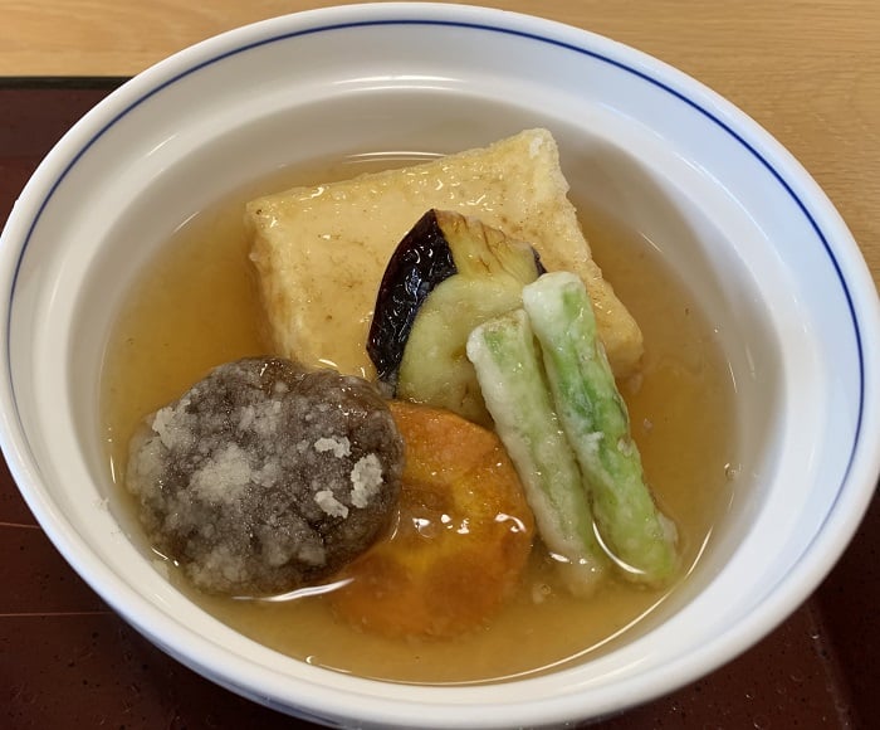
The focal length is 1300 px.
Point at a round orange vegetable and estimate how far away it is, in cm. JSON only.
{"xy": [443, 533], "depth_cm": 23.9}
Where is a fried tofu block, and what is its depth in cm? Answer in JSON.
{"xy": [381, 209], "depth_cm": 27.4}
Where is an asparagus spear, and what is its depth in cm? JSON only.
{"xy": [599, 428], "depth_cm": 23.6}
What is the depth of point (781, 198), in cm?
25.5
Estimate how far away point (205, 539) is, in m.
0.225
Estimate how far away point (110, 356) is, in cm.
26.2
